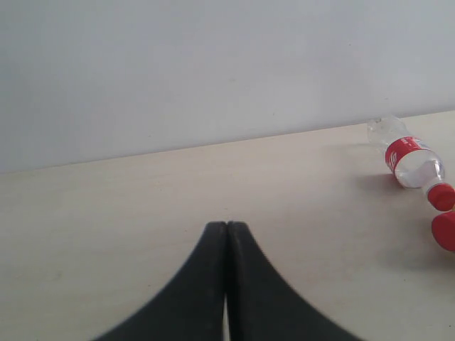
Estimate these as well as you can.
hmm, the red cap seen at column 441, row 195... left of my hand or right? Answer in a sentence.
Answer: To line up with the red cap seen at column 441, row 195, the gripper must shift right.
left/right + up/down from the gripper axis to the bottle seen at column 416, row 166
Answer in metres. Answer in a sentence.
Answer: Aligning the claw with the bottle seen at column 416, row 166 in the end effector's frame takes 0.255 m right and 0.110 m down.
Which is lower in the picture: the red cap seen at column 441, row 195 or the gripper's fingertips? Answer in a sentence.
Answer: In the picture, the gripper's fingertips appear lower than the red cap seen at column 441, row 195.
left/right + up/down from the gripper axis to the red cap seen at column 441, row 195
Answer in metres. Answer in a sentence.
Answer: The in-plane displacement from the gripper axis to the red cap seen at column 441, row 195 amounts to 0.242 m right and 0.112 m down.
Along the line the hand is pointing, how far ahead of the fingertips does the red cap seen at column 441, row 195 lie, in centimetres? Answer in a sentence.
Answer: The red cap seen at column 441, row 195 lies ahead of the gripper tips, along the gripper axis, by 25.7 cm.
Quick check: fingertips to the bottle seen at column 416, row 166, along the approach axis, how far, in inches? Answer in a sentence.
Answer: Only counting the approach direction, the bottle seen at column 416, row 166 is forward of the fingertip plane by 13.4 in.
